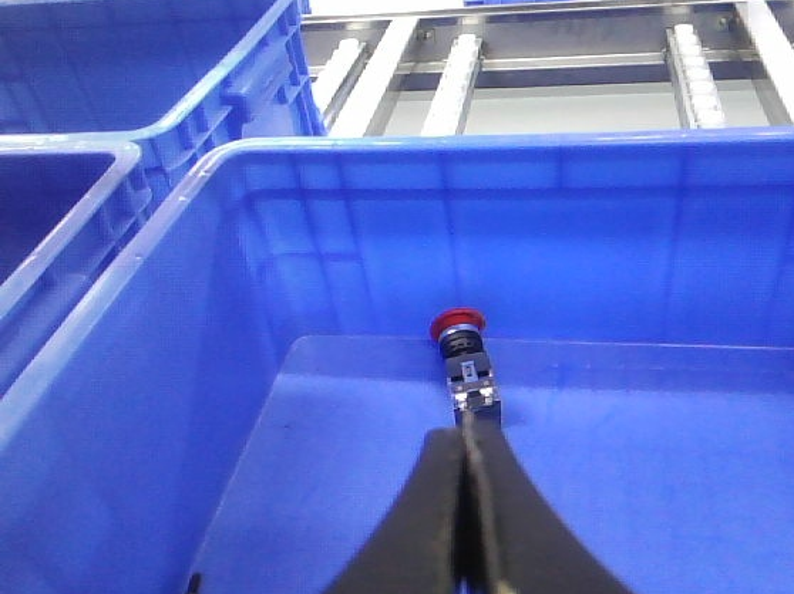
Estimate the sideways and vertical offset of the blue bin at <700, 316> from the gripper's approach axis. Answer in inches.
6 right and 4 down

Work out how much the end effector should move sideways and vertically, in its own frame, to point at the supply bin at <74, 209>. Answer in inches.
8 left and 1 down

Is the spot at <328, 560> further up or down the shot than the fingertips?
down

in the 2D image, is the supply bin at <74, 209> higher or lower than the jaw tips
higher

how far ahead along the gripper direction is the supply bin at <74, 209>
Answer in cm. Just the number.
28

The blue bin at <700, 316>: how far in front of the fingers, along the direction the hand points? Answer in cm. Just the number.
33

